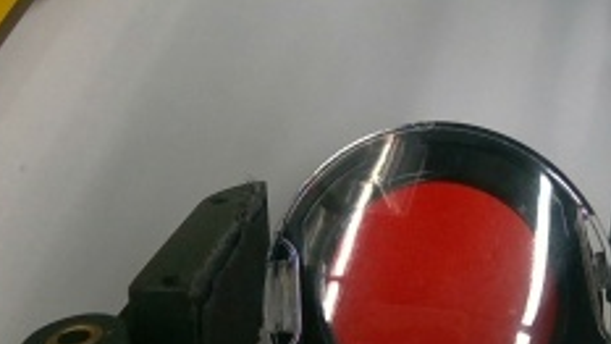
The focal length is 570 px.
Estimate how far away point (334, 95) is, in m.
0.183
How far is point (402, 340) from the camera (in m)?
0.082
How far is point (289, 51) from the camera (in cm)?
18.8
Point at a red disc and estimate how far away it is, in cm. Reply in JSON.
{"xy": [441, 298], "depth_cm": 8.4}
